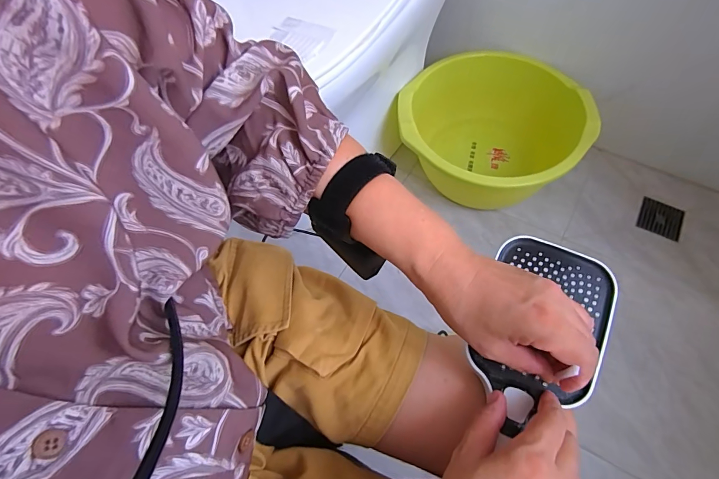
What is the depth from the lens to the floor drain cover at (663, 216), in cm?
91.4
